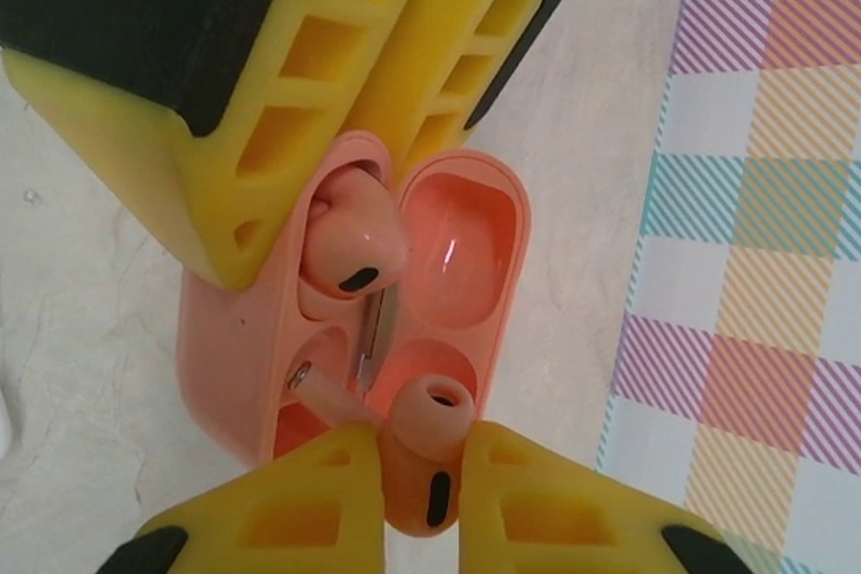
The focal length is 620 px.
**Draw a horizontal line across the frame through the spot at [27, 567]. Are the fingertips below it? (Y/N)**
N

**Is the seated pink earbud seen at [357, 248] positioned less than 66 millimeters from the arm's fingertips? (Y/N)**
Y

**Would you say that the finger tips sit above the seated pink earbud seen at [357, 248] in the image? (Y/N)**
N

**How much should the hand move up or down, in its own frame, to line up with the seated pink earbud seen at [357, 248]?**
up 33 millimeters

